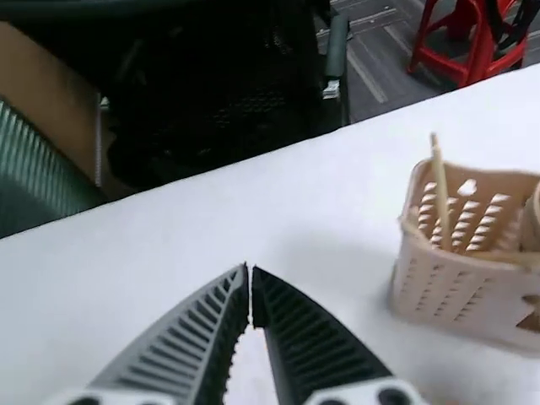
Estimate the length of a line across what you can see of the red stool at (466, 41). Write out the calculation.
True span: about 35.6 cm
Opposite edges: (419, 29), (522, 57)
Span in pixels = sqrt((522 - 419)^2 + (57 - 29)^2) = 107 px
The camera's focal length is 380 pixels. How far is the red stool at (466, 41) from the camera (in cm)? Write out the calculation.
Depth = focal length * true span / span in pixels = 380 * 35.6 / 107 = 126.4 cm
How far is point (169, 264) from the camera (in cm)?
44.0
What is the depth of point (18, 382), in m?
0.401
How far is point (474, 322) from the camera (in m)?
0.314
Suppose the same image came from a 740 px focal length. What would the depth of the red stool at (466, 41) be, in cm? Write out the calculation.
Depth = focal length * true span / span in pixels = 740 * 35.6 / 107 = 246.2 cm
